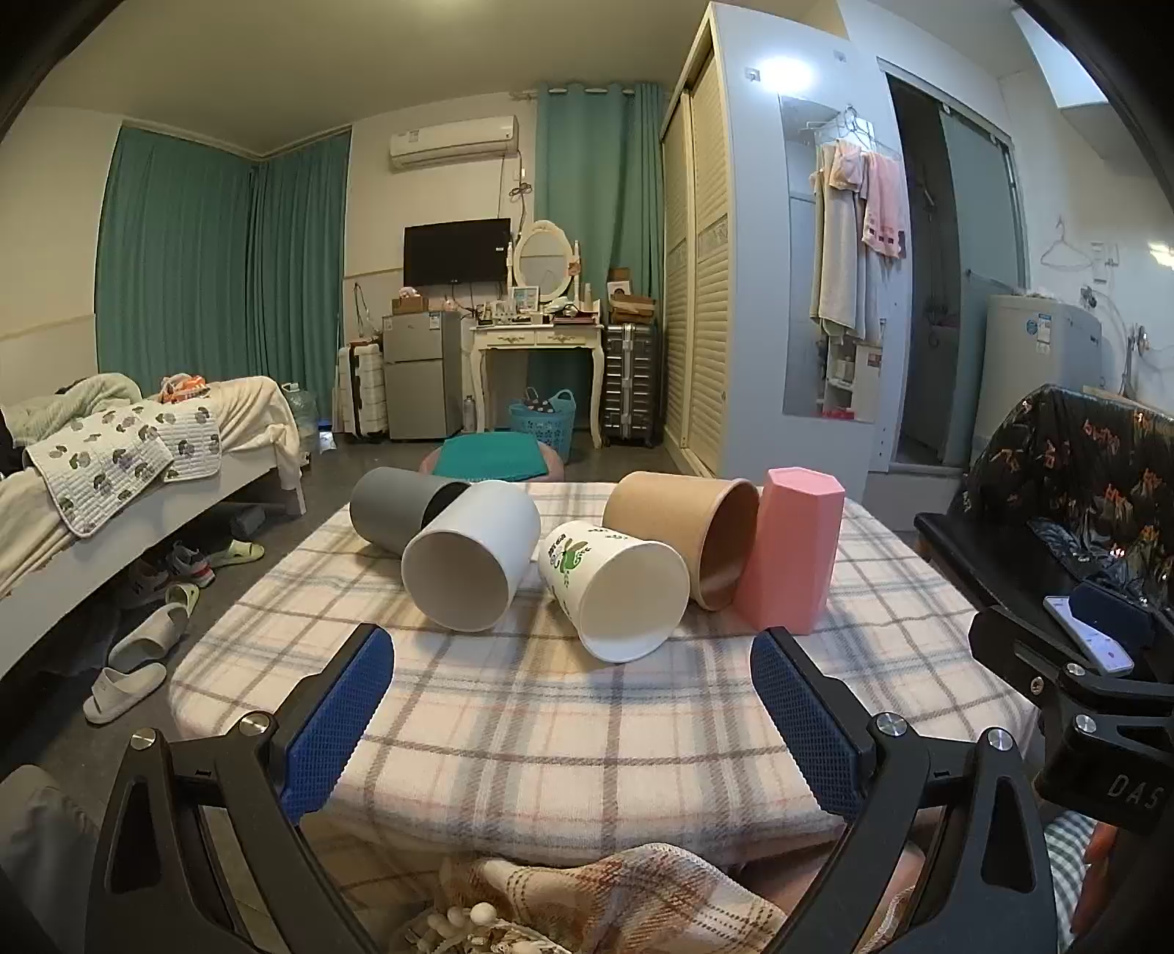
How far away does the brown paper cup at 706,521 sit from the point where this was shot in centimetres? No need to be exact. ~25 cm
To pick up the plain white cup at 462,568, how wide is it across in centimetres? No need to be exact. ~6 cm
What's the straight distance from the plain white cup at 462,568 over to the brown paper cup at 706,521 in centimetres? No need to be exact. ~14 cm
